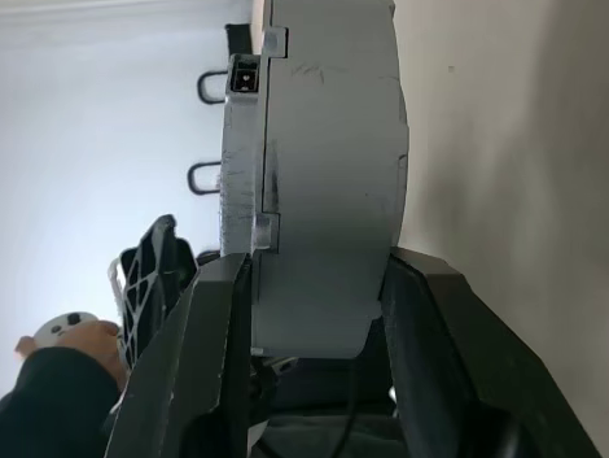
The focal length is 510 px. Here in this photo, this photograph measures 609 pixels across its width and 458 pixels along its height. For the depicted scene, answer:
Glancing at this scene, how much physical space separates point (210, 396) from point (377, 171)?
49 mm

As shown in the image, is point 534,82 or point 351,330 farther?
point 534,82

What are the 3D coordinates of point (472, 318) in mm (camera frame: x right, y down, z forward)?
(23, 13, 75)

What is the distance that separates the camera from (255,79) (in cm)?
9.8

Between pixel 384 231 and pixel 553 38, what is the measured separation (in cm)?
10.0

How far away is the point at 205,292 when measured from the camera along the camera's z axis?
0.077 metres

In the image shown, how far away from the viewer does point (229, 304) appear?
0.244ft

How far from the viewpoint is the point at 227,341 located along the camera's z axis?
0.069m

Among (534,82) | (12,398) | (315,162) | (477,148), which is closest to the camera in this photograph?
(315,162)

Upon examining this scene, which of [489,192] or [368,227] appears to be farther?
[489,192]

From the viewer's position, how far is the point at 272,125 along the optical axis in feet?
0.295

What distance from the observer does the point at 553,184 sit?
16.0 centimetres

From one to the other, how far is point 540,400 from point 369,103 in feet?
0.179

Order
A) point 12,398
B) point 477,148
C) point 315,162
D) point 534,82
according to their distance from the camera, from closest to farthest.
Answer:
point 315,162 < point 534,82 < point 477,148 < point 12,398

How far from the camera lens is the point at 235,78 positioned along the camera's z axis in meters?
0.099

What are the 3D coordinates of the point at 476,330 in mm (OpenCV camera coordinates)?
(23, 14, 73)

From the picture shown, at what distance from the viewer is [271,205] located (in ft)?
0.291

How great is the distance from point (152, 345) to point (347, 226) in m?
0.040

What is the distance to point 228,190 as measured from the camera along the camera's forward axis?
0.096m

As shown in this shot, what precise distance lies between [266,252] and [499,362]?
0.042 metres

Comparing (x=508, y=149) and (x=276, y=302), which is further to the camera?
(x=508, y=149)

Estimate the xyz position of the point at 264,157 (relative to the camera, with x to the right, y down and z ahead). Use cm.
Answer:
(-0.7, -1.2, 8.9)

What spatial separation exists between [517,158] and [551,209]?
2.4 cm
